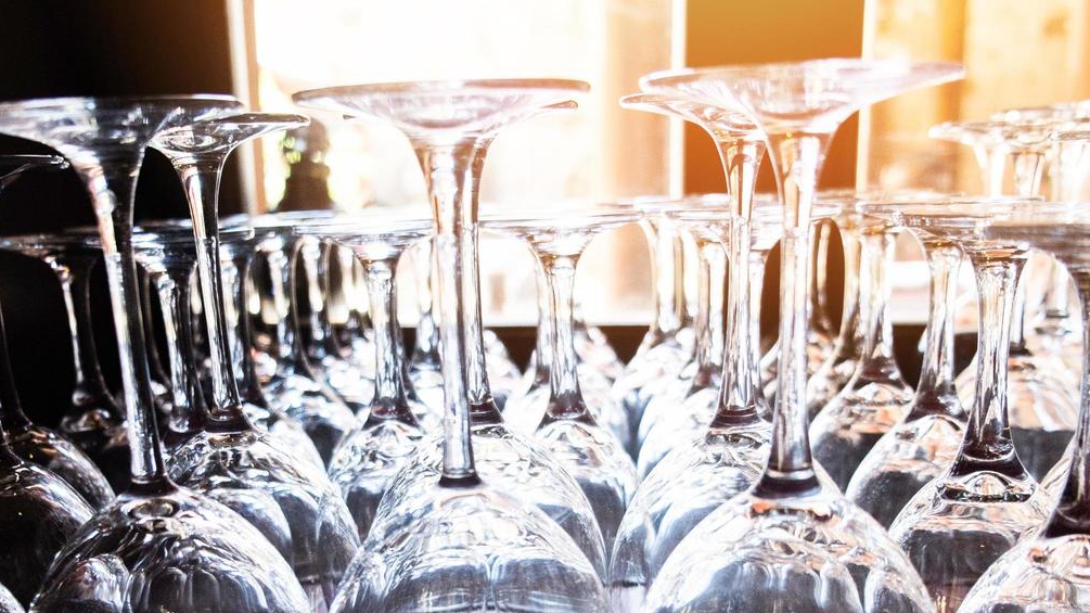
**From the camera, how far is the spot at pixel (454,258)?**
around 38.5 cm

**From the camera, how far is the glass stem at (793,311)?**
around 38.0 cm

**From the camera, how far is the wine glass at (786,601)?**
around 40.9 cm

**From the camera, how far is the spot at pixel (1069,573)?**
around 39.2 cm

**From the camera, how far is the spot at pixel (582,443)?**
around 55.9 cm

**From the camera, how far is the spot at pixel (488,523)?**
around 40.6 cm

